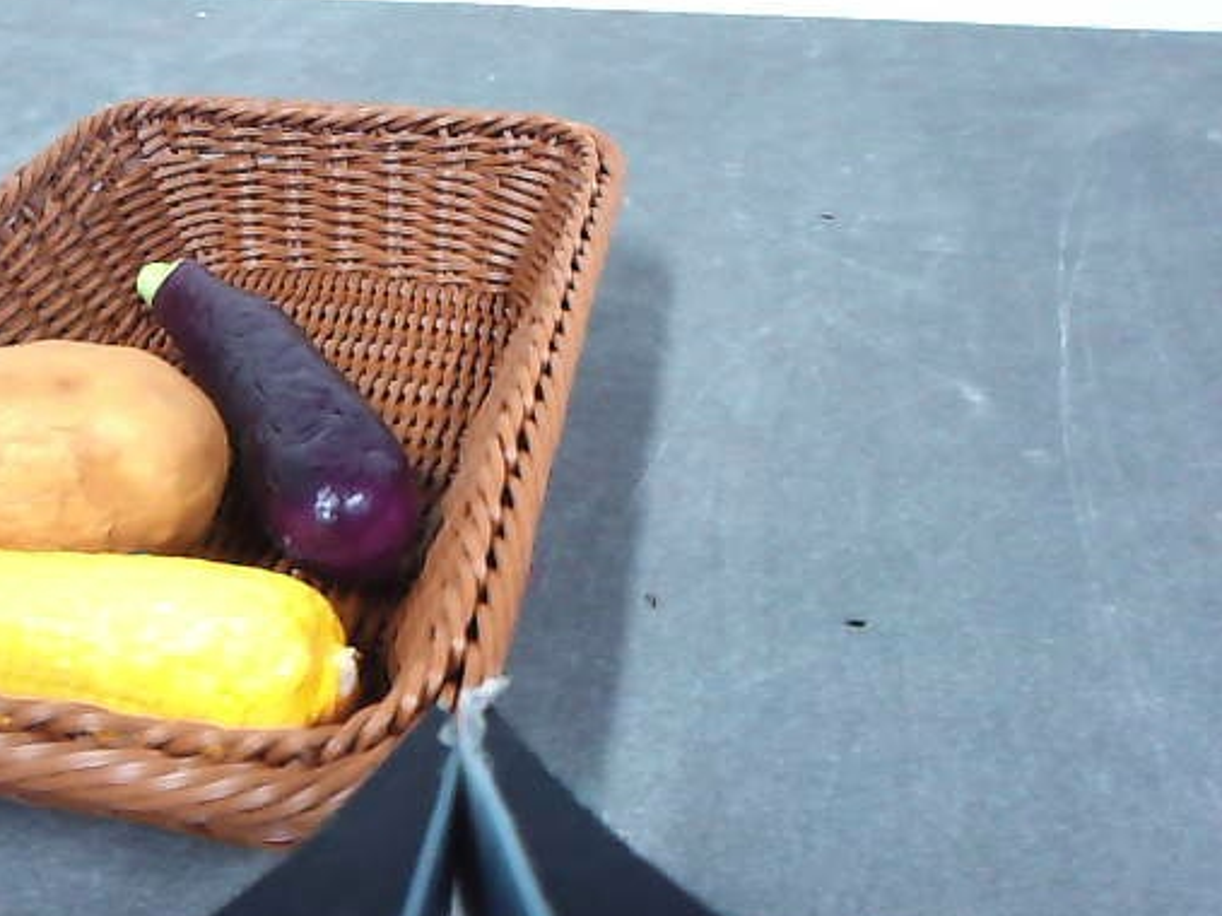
Which direction, left or right as seen in the image, should the yellow corn cob be nudged to get it closer to the dark purple glossy eggplant?
A) right B) left
Answer:
A
To pass between the yellow corn cob and the dark purple glossy eggplant without going around either, which side of the dark purple glossy eggplant should the fingers skim past, right or left?
A) left B) right
Answer:
A
A scanner reads this picture one horizontal line at a time, beginning with the bottom line. Which of the dark purple glossy eggplant or the yellow corn cob does it reach first?
A) the dark purple glossy eggplant B) the yellow corn cob
Answer:
B
